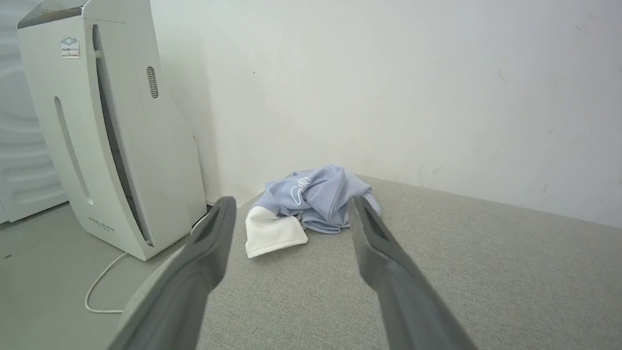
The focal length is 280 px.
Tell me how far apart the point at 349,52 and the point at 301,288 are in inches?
23.55

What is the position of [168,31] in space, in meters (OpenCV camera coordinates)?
(-0.511, -0.514, 0.947)

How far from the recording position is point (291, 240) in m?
0.371

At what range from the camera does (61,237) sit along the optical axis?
102.8 centimetres

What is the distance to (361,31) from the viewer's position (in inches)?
26.53

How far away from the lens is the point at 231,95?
0.930 meters

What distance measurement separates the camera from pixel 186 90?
3.319ft

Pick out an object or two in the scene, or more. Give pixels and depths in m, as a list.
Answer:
- garment [318,197]: 0.381 m

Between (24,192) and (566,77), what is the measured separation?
179.3 cm

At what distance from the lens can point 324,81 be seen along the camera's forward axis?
0.766m

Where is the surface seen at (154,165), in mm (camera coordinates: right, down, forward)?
(-485, -30, 835)

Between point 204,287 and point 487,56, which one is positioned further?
point 487,56

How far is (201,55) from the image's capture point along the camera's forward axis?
0.923 m

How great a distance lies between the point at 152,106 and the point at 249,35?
358 mm

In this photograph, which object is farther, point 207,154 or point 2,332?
point 207,154

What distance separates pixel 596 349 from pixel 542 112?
495mm

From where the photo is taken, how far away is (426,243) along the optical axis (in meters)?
0.380

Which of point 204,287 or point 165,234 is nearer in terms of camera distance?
point 204,287
